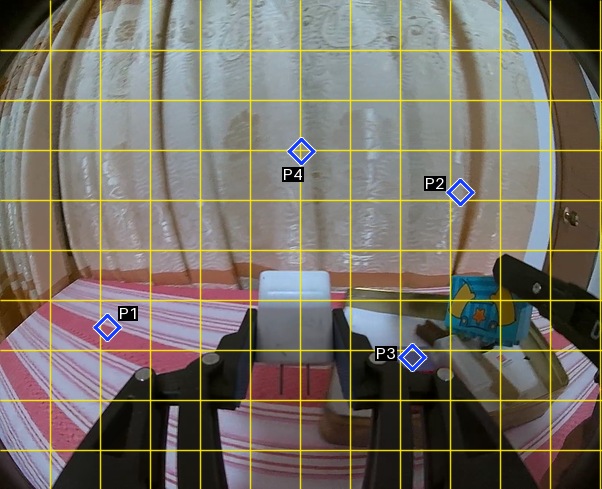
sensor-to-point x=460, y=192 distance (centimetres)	31.0
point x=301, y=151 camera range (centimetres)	30.9
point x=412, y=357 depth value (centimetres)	18.7
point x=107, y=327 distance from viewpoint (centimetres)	27.1
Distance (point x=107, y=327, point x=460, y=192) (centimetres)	63.5
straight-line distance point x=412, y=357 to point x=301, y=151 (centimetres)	29.8
